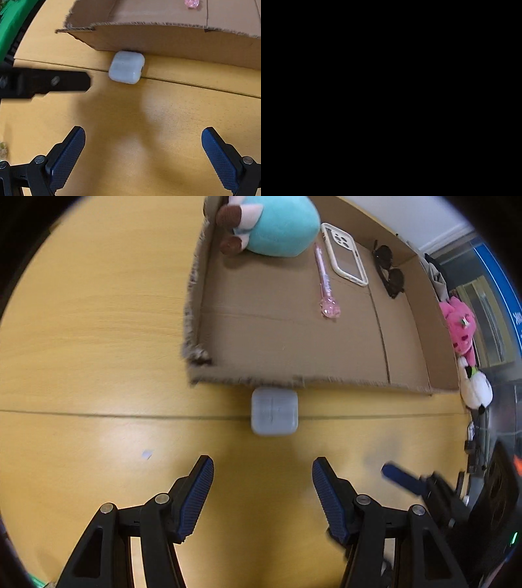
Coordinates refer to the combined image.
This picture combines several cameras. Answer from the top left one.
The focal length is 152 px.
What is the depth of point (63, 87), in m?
0.103
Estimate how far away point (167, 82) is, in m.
0.185
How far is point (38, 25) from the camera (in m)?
0.354
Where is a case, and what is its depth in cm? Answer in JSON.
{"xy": [127, 67], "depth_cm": 18.8}
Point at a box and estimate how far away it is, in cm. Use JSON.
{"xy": [207, 43], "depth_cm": 13.2}
